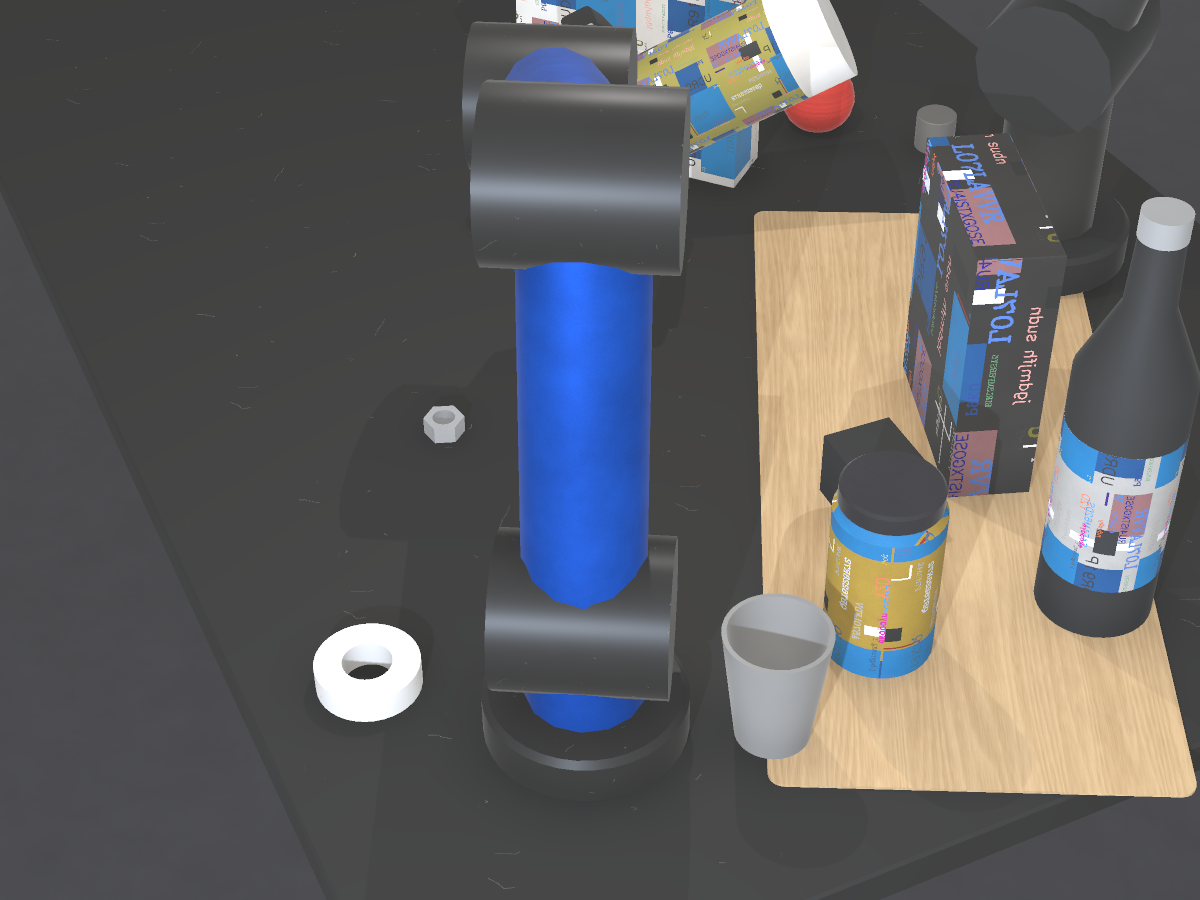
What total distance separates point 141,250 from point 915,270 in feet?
2.072

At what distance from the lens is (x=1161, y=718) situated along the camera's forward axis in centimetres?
128.4

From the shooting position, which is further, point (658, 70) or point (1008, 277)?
point (658, 70)

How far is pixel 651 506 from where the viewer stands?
4.736ft

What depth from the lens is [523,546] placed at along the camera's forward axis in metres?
1.184

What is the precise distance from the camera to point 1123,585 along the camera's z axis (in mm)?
1309

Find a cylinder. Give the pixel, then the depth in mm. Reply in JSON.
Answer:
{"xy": [933, 124], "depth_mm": 1772}

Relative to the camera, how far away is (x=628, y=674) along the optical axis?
118.4 centimetres

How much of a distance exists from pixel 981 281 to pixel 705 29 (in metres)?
0.381

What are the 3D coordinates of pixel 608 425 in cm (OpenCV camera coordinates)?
(0.5, -1.3, 111.6)

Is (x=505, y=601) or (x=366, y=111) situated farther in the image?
(x=366, y=111)

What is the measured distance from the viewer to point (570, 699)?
1219 mm

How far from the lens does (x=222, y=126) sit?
184.0cm

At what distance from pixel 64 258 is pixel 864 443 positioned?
2.252 feet

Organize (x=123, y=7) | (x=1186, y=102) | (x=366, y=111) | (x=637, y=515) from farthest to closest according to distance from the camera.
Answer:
1. (x=1186, y=102)
2. (x=123, y=7)
3. (x=366, y=111)
4. (x=637, y=515)

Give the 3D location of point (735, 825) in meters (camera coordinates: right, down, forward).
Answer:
(0.080, 0.221, 1.224)

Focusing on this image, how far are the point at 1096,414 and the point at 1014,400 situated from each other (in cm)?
15.9

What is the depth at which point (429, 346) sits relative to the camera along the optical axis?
1.588m
